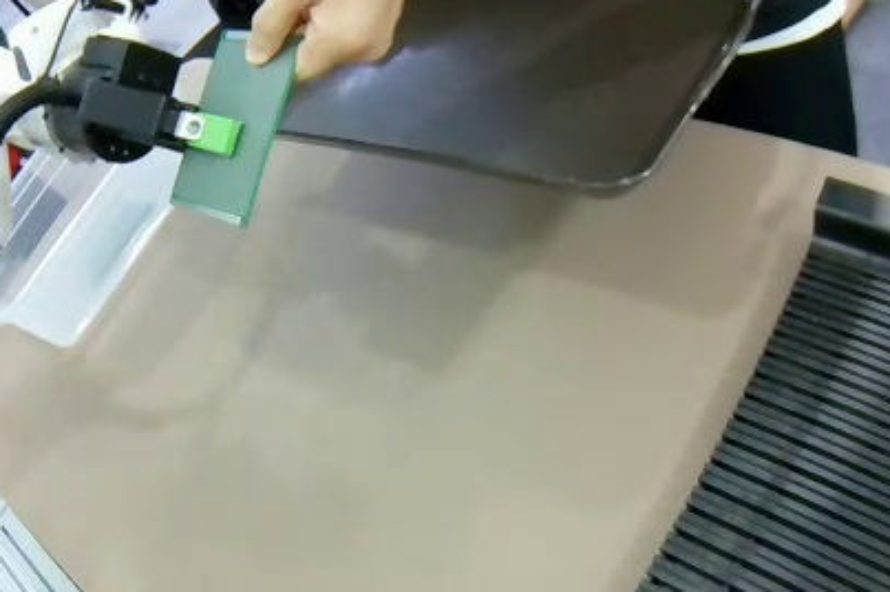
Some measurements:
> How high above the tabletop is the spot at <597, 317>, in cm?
~0.0 cm
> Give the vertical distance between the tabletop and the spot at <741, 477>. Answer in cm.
~2.0 cm
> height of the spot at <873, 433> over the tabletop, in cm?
~2.0 cm
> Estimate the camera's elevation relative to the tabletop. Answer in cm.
~47.5 cm
